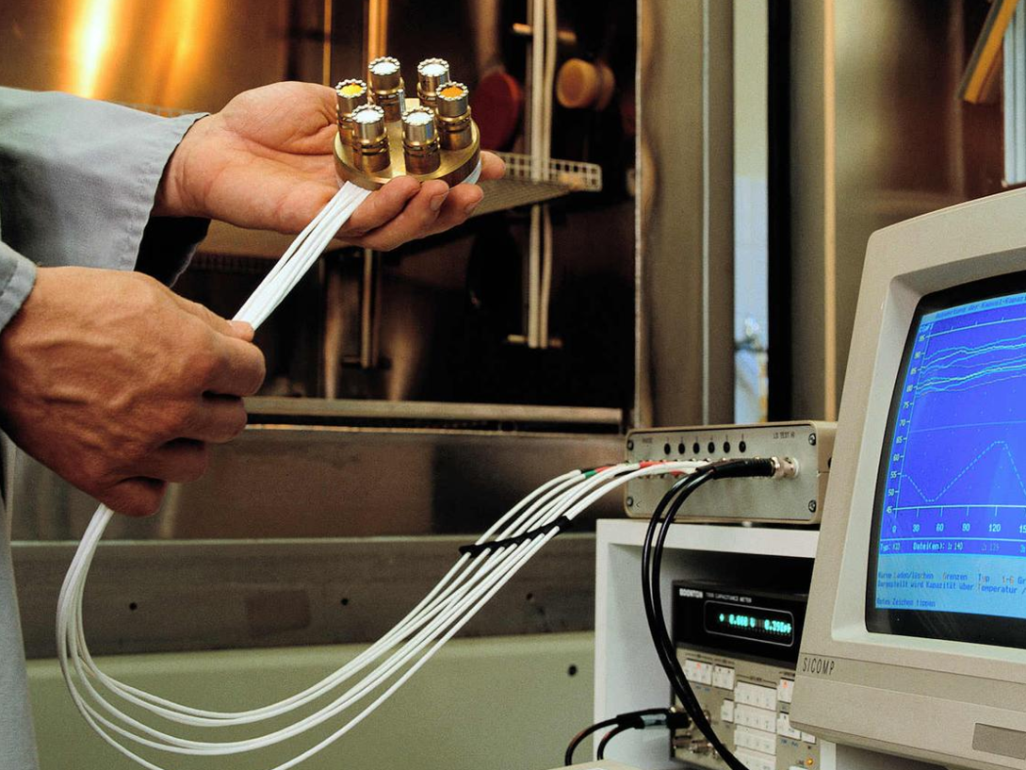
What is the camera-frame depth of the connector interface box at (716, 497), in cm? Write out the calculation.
Opposite edges: (625, 459), (829, 463)
True size across the line of sight ≈ 13.7 cm
Size in pixels = √((829 - 625)² + (463 - 459)²) = 204 px
Focal length ≈ 1470 px
Distance from the camera = focal length × true size / size in pixels = 1470 × 13.7 / 204 = 98.7 cm
